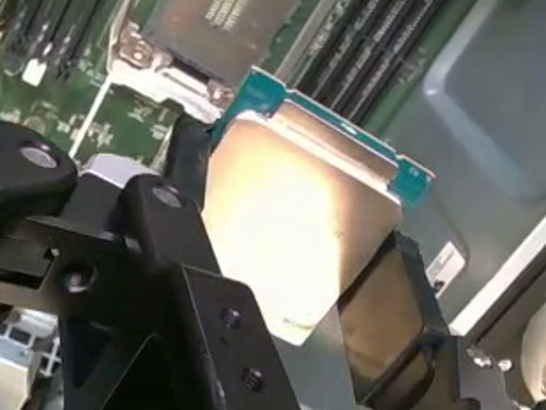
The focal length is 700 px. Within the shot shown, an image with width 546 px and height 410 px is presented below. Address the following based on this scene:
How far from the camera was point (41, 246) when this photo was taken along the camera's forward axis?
100 millimetres

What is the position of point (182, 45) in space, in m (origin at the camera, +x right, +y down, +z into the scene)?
(-0.039, -0.068, 0.303)

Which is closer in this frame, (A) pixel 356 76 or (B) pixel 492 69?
(B) pixel 492 69

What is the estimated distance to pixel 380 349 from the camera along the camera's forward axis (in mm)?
139

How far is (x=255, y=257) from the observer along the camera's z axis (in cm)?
15.4

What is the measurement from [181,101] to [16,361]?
0.424 feet

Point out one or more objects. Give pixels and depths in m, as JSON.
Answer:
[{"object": "cpu", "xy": [297, 212], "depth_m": 0.152}]

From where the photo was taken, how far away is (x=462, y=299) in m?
0.208

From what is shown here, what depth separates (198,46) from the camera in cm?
30.4

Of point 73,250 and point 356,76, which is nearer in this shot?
point 73,250

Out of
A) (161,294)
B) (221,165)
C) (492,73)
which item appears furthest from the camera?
(492,73)

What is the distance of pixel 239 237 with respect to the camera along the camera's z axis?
0.152m

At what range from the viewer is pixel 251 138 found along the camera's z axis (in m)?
0.148

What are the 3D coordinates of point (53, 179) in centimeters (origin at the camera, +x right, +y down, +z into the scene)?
(-3.2, -0.4, 10.1)

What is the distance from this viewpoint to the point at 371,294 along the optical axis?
15.2 cm

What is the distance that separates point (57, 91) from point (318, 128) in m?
0.191

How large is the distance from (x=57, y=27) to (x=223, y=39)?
0.070 meters

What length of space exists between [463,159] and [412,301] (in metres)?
0.133
